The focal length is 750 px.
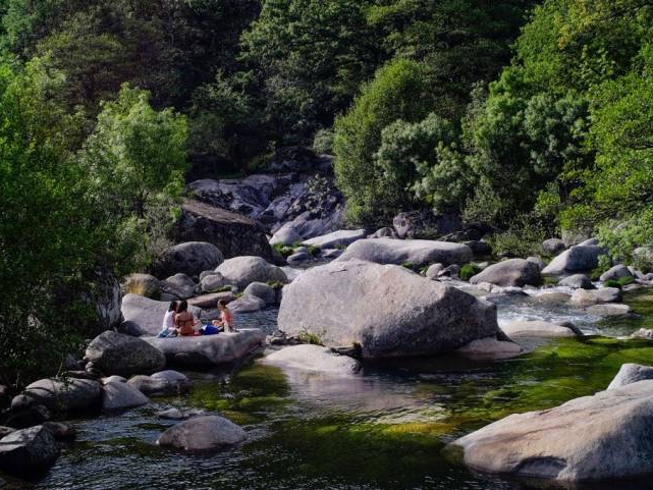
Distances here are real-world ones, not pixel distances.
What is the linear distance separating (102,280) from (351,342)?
24.6 ft

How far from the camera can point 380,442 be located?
13.3 m

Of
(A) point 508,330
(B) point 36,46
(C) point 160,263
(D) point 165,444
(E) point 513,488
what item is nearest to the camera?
(E) point 513,488

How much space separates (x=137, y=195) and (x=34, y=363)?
2402 cm

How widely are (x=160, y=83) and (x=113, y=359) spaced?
187 ft

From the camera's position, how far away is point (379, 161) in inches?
2045

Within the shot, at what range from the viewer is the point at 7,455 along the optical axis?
12.2 m

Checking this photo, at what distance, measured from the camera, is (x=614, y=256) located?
2377cm

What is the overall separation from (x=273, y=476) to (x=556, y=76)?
40730mm

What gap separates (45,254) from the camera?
546 inches

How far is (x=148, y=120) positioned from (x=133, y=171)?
10.1 ft

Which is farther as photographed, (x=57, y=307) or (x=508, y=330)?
(x=508, y=330)

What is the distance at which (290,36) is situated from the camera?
2707 inches

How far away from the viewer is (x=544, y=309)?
2653cm

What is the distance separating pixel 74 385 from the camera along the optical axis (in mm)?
15930

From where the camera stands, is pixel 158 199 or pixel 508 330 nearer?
pixel 508 330

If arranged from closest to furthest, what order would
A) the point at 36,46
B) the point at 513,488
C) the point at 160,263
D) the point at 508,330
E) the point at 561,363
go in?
the point at 513,488, the point at 561,363, the point at 508,330, the point at 160,263, the point at 36,46

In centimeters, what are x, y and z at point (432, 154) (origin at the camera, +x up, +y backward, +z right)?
(612, -5023, 715)

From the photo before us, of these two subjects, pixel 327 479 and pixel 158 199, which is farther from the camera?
pixel 158 199

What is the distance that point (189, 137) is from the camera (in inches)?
2666

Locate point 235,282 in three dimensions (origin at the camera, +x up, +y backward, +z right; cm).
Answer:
(-169, -3357, -407)

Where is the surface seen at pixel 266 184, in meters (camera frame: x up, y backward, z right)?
(5.53, -68.73, -5.52)

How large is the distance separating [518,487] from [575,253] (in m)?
25.4
